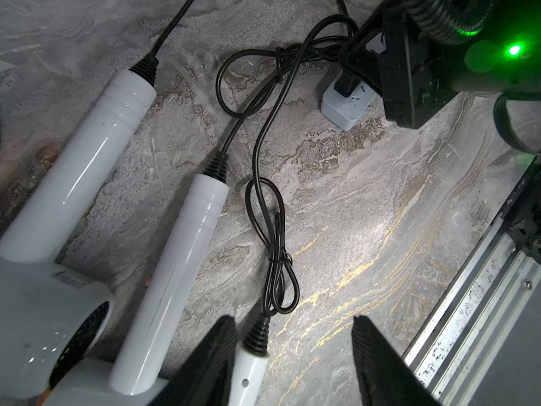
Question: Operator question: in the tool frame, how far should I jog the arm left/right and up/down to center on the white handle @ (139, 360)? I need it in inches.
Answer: 4.7 inches to the left and 3.9 inches down.

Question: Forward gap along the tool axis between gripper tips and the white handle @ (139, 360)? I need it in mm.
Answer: About 47 millimetres.

